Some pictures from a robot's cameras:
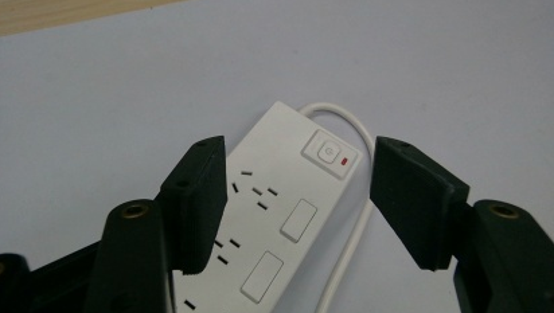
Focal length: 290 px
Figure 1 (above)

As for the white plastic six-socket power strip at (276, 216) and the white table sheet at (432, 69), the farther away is the white table sheet.
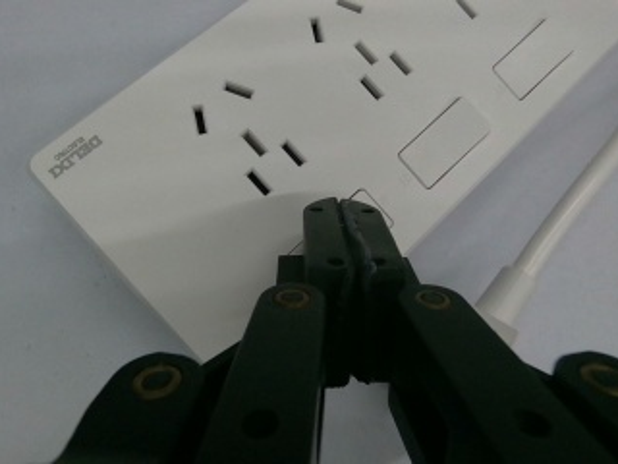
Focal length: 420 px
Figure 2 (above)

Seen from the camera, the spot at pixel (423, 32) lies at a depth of 12.9 centimetres.
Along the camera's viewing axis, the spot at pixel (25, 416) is 12.0 centimetres out.
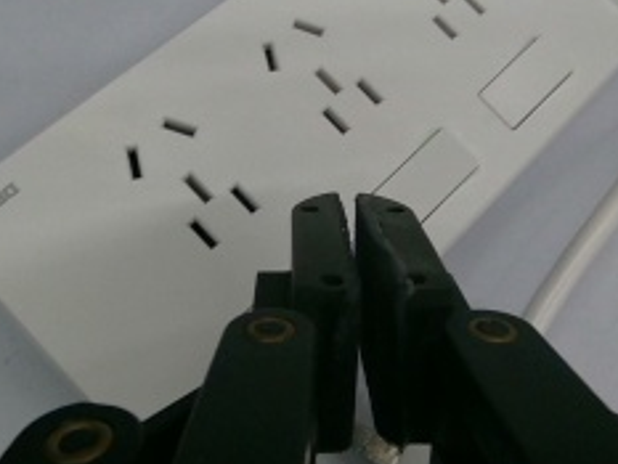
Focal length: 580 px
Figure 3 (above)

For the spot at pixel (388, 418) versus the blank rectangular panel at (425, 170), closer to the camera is the spot at pixel (388, 418).
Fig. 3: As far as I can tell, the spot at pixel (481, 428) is 6.3 centimetres from the camera.
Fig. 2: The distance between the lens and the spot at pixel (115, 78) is 13.7 centimetres.
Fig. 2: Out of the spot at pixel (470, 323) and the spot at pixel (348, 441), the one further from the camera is the spot at pixel (348, 441).
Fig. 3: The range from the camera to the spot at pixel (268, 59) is 14.9 centimetres.
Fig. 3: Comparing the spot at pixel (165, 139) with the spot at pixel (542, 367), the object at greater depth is the spot at pixel (165, 139).
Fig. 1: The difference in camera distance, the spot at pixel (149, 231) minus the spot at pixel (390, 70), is -24.0 centimetres.
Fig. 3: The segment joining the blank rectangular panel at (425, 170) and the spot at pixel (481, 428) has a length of 9.3 centimetres.
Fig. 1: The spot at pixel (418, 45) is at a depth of 32.6 centimetres.
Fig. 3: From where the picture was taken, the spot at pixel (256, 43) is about 14.8 centimetres away.
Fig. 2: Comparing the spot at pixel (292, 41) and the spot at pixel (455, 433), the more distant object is the spot at pixel (292, 41).
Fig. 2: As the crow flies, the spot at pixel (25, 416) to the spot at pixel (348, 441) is 9.6 centimetres.
